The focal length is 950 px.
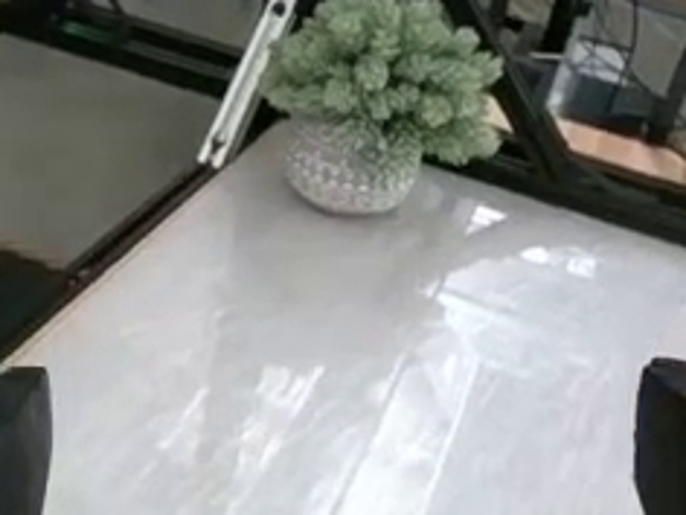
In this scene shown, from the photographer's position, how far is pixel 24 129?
7.879 feet

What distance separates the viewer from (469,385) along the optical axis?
0.51m

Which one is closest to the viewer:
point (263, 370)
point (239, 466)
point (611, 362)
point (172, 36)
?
point (239, 466)

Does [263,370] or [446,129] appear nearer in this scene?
[263,370]

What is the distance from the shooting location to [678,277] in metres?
0.66

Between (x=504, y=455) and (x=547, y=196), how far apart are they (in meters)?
0.30

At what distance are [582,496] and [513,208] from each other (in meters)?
0.29

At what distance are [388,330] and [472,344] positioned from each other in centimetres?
4.9

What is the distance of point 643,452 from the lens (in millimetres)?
117

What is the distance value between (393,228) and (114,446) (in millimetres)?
281

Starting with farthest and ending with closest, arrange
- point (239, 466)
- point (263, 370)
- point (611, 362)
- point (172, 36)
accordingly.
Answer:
point (172, 36) > point (611, 362) > point (263, 370) > point (239, 466)

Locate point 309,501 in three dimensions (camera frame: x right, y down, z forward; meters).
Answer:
(-0.015, 0.108, 0.418)

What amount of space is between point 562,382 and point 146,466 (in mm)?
239

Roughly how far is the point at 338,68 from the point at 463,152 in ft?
0.32

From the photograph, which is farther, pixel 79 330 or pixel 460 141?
pixel 460 141

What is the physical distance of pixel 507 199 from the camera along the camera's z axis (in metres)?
0.71

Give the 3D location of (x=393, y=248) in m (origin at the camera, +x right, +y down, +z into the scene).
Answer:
(0.032, -0.006, 0.619)

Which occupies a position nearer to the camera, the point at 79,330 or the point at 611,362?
the point at 79,330

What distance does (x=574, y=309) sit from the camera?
1.966 ft

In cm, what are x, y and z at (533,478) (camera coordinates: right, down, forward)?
(9.0, 10.6, 46.1)

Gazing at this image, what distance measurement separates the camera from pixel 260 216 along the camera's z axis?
0.62 meters

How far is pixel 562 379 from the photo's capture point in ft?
1.75

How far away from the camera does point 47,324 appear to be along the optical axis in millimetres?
483
